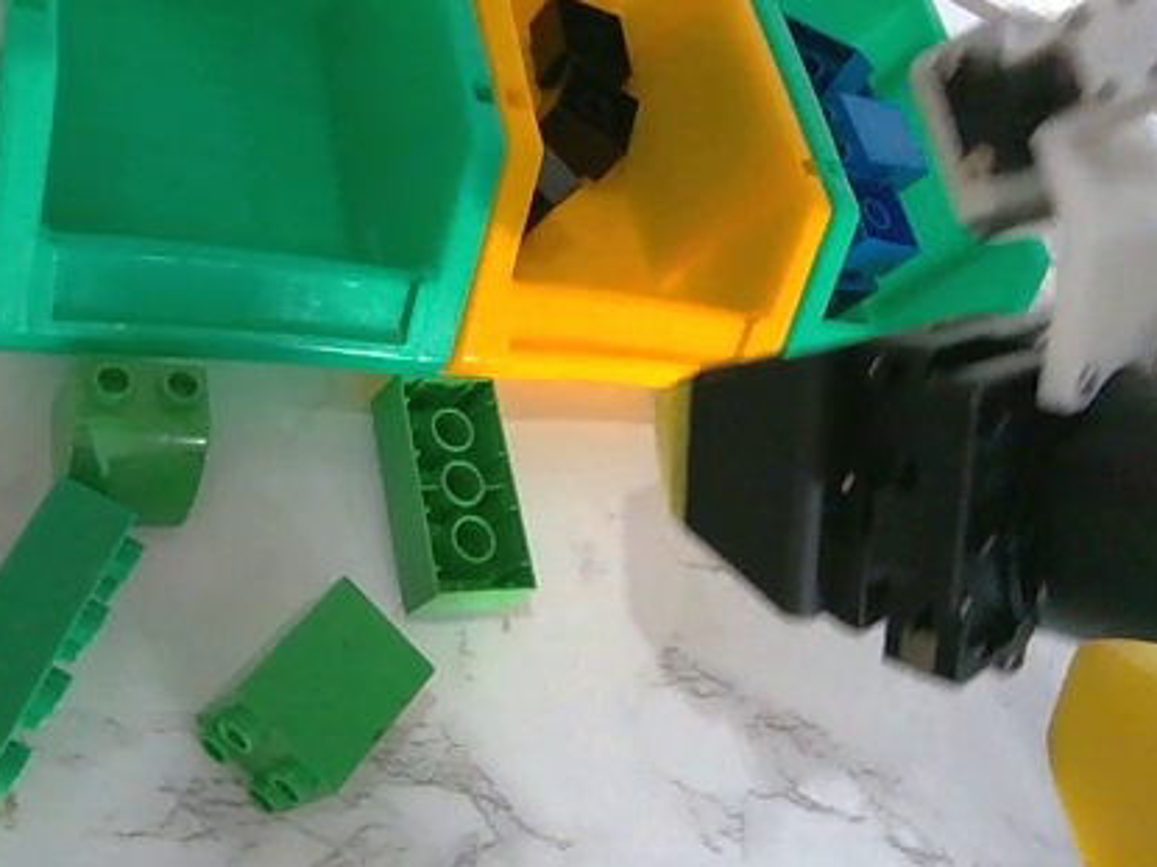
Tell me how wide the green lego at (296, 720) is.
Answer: Probably around 3.1cm.
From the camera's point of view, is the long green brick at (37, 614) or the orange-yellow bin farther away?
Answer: The orange-yellow bin is further.
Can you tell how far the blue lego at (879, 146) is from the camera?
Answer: I'd say 40.9cm.
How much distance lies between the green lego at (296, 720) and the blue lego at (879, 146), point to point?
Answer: About 29.9cm.
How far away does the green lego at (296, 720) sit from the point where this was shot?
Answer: It's 23.7cm away.
